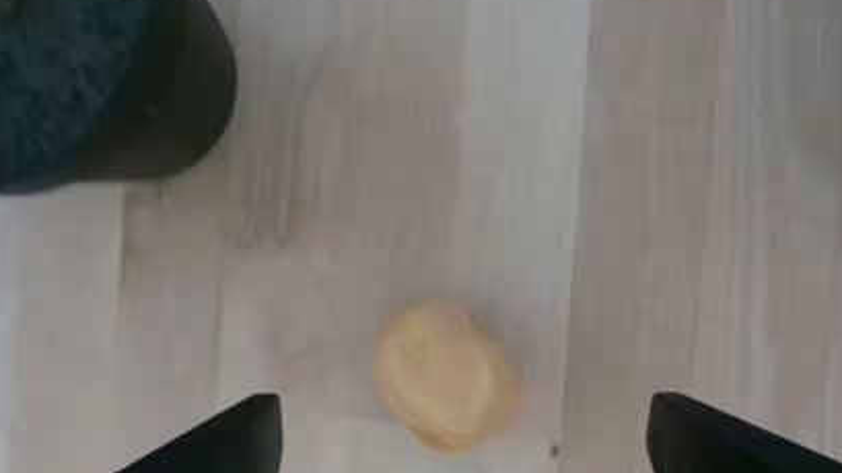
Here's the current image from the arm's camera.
From the wrist cam's point of view, where is the black pot at (x=155, y=124) relative to the gripper's aim, horizontally and vertically? Roughly is fine.
Answer:
left 0.09 metres / up 0.04 metres
State the distance between the gripper fingertips and the tan potato at (x=449, y=385). Roughly is fine.
Answer:
0.11 metres
